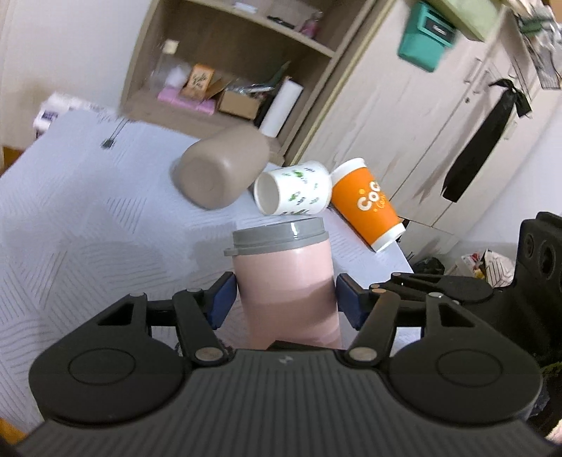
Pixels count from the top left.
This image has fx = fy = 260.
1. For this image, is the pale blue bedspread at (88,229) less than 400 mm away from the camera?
Yes.
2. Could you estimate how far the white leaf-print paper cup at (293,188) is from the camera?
302 mm.
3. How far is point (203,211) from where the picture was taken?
273 mm.
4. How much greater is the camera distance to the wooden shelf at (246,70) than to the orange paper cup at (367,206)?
422 mm.
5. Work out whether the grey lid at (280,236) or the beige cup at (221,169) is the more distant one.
The beige cup.
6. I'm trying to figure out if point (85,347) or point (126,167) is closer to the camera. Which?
Point (85,347).
